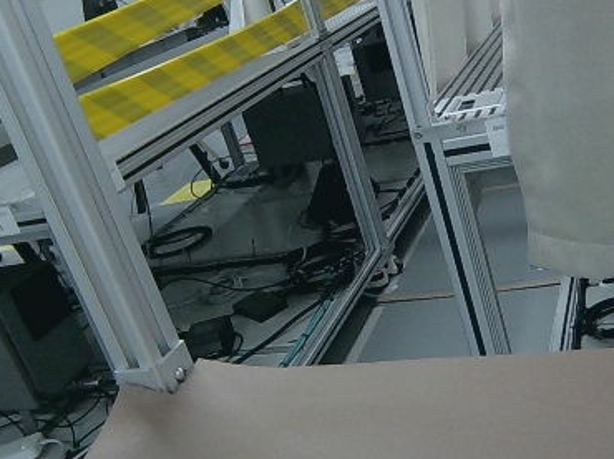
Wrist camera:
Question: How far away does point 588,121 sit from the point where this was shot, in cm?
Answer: 70.2

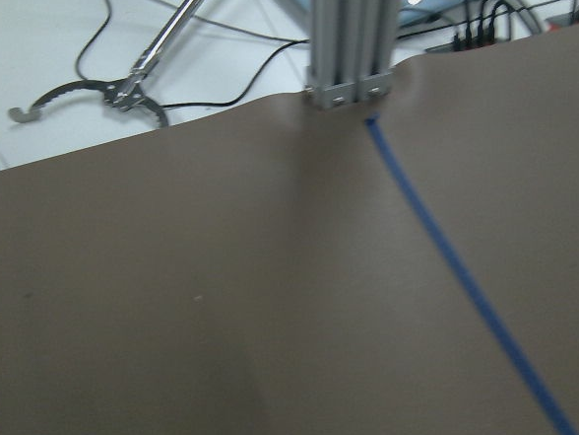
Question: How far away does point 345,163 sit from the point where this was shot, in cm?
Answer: 34.6

